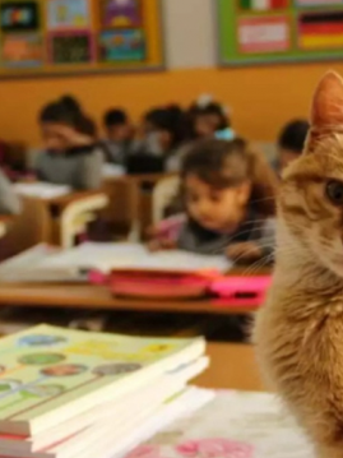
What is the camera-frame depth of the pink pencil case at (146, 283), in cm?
220.7
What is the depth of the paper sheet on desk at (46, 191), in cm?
452.3
